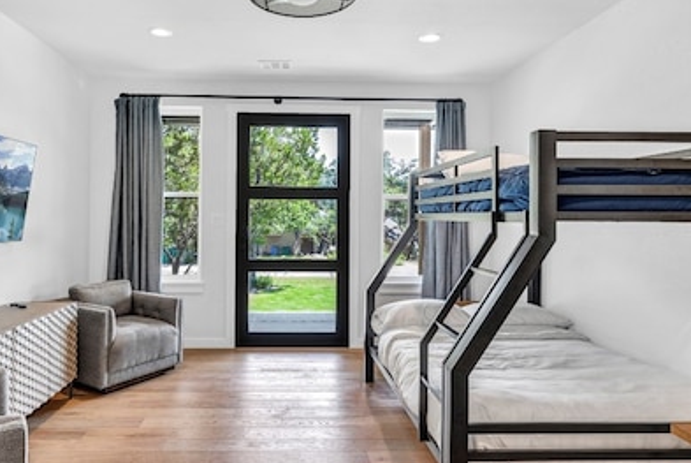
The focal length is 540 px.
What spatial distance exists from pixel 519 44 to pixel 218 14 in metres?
2.25

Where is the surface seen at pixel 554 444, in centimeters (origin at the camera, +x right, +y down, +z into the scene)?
(81, 84, 222)

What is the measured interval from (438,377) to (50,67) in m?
3.65

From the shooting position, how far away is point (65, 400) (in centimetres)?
352

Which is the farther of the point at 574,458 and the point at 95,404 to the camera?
the point at 95,404

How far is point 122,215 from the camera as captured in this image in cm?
477

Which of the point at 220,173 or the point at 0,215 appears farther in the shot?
the point at 220,173

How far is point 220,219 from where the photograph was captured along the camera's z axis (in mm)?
5044

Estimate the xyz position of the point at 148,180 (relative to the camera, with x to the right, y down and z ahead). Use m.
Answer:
(-1.82, -0.47, 4.78)

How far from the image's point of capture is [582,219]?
6.80ft

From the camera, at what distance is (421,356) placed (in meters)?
2.93

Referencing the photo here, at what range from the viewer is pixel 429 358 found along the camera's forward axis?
122 inches

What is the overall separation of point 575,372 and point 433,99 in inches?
123

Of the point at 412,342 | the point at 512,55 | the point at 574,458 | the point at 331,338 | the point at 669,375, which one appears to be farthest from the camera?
the point at 331,338

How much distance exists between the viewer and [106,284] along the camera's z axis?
171 inches

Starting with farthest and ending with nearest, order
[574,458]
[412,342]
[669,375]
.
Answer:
[412,342] > [669,375] > [574,458]

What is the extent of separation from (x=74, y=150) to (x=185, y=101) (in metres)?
1.10

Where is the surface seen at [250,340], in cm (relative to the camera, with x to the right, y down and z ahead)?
(-94, 106, 517)

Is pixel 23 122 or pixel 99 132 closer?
pixel 23 122

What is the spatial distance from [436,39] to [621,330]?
2.26m

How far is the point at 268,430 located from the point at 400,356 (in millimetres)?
892

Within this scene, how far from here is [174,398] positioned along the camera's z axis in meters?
3.63

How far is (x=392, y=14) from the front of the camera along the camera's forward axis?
11.3 ft
